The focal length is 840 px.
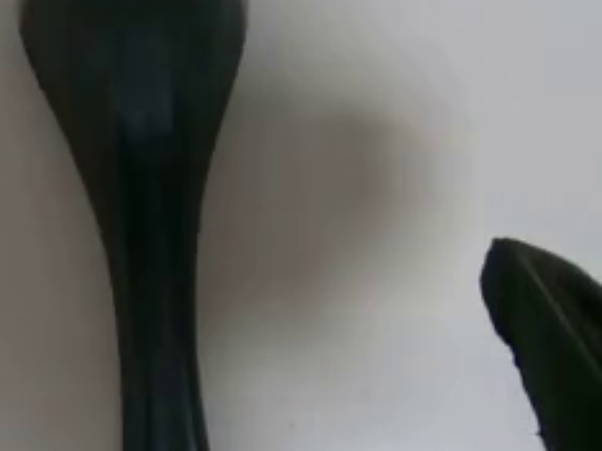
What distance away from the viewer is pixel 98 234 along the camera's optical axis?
0.174m

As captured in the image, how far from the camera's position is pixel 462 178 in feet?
0.655

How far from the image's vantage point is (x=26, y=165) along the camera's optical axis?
0.590 feet

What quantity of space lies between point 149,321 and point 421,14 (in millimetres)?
91

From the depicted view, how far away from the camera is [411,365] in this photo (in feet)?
0.646

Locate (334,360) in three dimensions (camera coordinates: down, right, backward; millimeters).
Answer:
(30, 7, -193)

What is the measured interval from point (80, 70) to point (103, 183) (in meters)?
0.023

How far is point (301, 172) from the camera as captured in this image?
193 mm

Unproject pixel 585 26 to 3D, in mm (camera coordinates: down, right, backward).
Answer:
(-43, 60, -205)

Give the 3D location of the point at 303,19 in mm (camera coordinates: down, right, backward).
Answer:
(-46, -1, -193)

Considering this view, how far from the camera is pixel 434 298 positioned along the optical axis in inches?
7.80

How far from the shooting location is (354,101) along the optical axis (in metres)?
0.195

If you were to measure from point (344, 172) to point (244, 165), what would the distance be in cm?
2.2

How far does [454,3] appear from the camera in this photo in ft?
0.655

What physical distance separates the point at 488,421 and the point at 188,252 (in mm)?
79

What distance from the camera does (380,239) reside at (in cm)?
19.6

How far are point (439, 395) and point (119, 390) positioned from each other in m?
0.072
